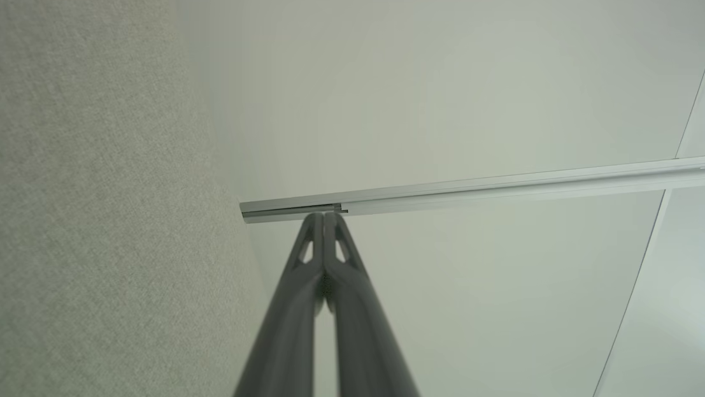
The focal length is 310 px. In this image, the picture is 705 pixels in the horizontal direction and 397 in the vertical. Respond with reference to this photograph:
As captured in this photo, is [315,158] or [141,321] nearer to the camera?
[141,321]

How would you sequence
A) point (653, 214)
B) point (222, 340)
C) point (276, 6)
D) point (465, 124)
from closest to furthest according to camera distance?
1. point (222, 340)
2. point (276, 6)
3. point (465, 124)
4. point (653, 214)

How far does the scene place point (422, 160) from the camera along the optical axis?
2.318ft

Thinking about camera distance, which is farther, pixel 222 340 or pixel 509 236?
pixel 509 236

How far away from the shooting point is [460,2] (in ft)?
1.916

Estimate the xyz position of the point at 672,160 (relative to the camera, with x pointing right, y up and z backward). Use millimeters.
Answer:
(707, 83, -711)

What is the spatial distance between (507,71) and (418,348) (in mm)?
782

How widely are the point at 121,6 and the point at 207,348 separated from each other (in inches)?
11.81

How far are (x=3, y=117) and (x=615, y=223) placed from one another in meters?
1.037

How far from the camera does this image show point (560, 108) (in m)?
0.664

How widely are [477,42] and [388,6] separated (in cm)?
18.3

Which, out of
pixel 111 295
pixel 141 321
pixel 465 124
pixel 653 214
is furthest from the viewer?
pixel 653 214

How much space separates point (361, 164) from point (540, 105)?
1.264ft

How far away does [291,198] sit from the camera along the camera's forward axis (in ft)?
2.445

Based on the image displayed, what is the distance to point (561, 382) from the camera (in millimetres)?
1007

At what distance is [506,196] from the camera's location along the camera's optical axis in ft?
2.448

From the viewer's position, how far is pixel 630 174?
2.395 feet

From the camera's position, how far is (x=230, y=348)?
32.5 cm

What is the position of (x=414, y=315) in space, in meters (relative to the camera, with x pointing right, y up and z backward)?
(0.175, -0.332, -0.897)

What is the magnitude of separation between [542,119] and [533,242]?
0.308 meters

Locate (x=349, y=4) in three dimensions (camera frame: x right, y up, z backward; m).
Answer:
(-0.007, 0.362, -0.582)

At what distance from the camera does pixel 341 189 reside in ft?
2.418
